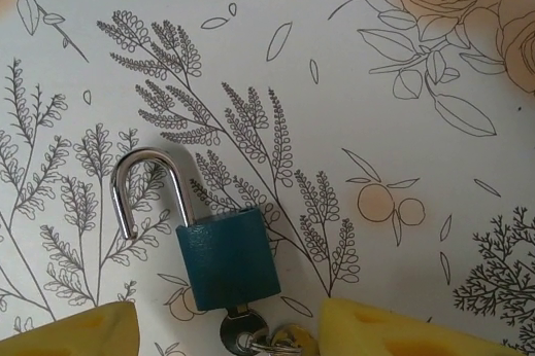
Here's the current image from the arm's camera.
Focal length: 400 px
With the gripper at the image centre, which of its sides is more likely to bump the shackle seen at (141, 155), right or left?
Left
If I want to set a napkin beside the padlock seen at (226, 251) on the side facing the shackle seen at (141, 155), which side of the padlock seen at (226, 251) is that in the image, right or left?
Left
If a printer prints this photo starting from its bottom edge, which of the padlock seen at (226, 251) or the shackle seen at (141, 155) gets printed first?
The padlock
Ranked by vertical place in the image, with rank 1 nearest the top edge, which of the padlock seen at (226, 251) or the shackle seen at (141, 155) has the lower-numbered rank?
The shackle
